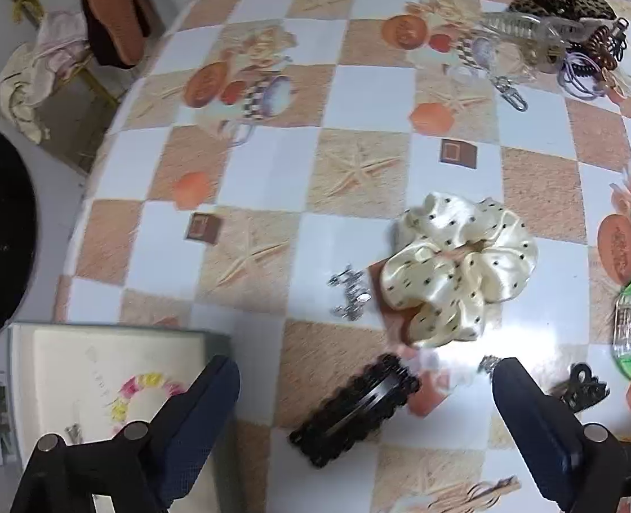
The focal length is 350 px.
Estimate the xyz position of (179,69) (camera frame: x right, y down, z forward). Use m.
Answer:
(-0.136, -0.177, 0.280)

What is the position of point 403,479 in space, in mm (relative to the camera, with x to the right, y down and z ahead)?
(47, 130, 167)

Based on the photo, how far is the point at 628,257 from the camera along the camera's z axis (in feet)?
0.559

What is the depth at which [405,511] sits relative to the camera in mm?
161

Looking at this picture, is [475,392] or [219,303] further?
[219,303]

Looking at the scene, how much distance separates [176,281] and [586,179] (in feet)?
0.982

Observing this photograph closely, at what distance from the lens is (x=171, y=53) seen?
291 millimetres

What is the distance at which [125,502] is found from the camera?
0.050 metres

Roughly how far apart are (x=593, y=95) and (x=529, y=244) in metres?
0.179

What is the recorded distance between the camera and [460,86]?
228mm

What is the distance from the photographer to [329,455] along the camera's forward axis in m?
0.176

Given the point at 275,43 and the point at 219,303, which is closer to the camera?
the point at 219,303

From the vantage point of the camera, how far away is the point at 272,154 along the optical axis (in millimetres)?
236

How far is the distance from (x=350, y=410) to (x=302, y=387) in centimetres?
3.2

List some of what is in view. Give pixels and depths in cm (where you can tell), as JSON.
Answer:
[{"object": "flower bracelet", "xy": [146, 392]}, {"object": "black scalloped hair clip", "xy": [354, 411], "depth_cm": 17.8}, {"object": "pale tray", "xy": [78, 357], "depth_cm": 21.7}, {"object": "cream dotted scrunchie", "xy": [458, 268], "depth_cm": 16.6}]

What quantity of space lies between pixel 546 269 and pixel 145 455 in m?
0.223

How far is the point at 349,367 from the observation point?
0.191m
